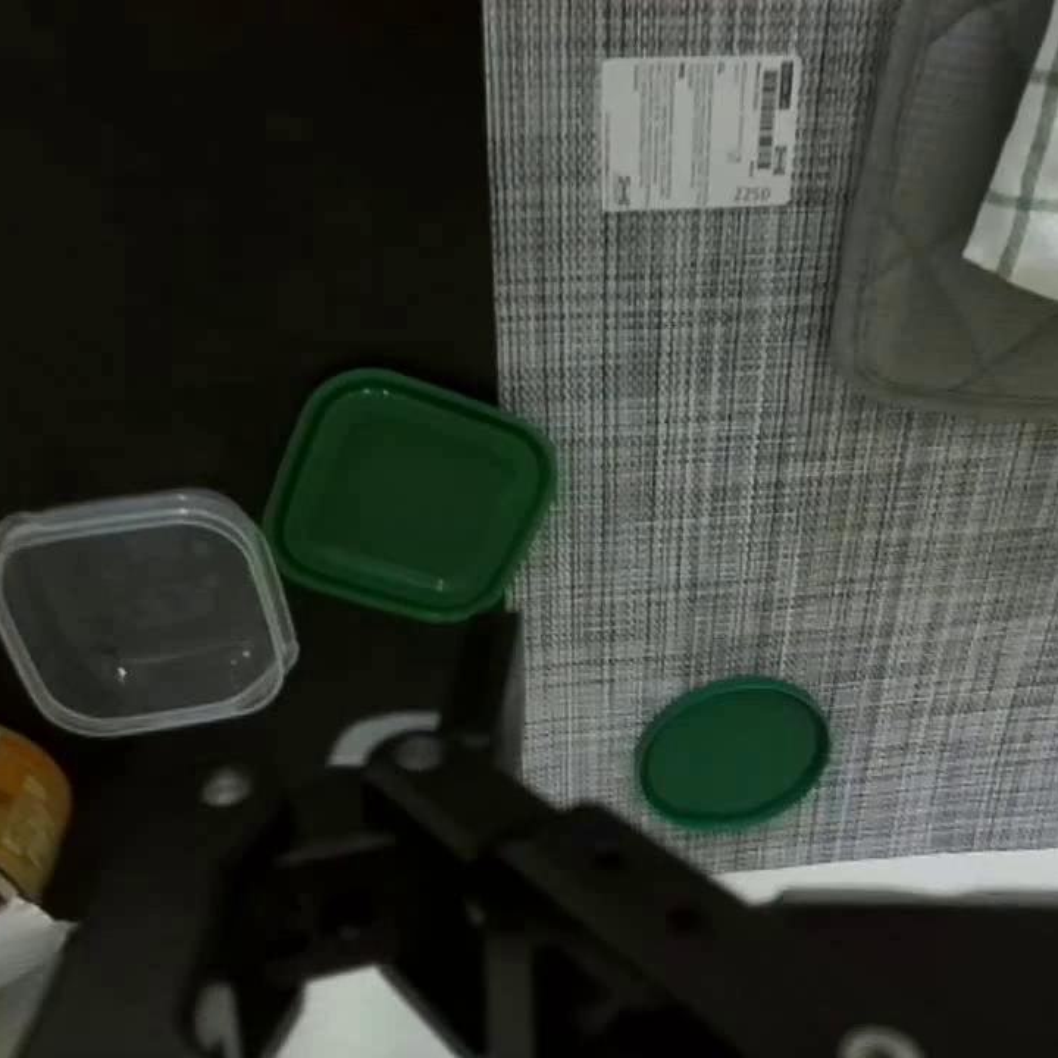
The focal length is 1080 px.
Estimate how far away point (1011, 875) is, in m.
0.55
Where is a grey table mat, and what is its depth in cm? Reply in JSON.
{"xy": [667, 353], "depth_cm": 36.9}
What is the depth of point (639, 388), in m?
0.38
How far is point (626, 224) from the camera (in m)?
0.34
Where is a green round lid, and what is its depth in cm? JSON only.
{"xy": [731, 753], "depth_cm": 47.6}
